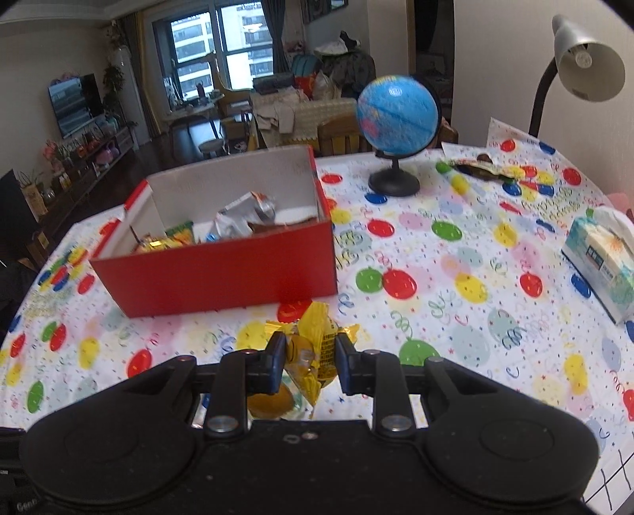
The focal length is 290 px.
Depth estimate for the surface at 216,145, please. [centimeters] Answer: Roughly 263.0 centimeters from the viewpoint.
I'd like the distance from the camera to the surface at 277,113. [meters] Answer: It's roughly 1.732 meters from the lens.
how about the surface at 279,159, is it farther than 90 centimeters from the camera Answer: no
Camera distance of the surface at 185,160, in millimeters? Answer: It's about 2841 millimeters away.
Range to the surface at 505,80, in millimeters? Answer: Its depth is about 662 millimeters.
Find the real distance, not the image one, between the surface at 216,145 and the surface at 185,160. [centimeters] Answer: About 47.9 centimeters.
